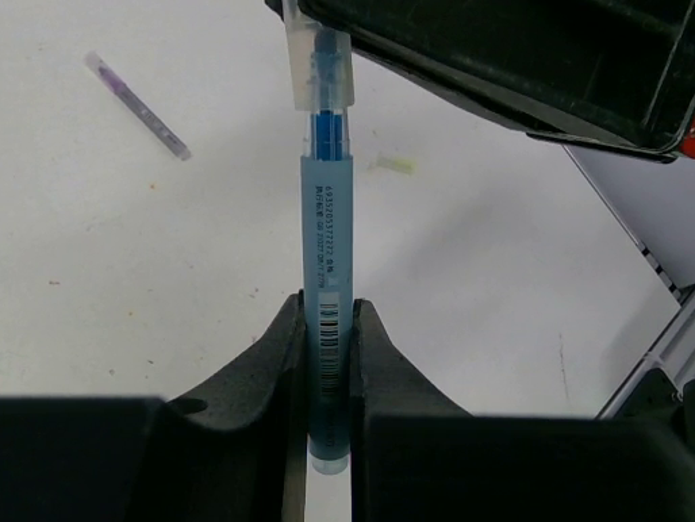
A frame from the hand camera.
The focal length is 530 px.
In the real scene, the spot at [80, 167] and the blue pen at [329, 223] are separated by 377 millimetres, point to point.
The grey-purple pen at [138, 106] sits 456 millimetres from the camera.
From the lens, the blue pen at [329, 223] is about 108 millimetres away.
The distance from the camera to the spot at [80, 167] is 417 millimetres.
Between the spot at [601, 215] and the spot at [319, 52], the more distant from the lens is the spot at [601, 215].
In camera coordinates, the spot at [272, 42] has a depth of 552 millimetres.
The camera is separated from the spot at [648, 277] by 664 millimetres.
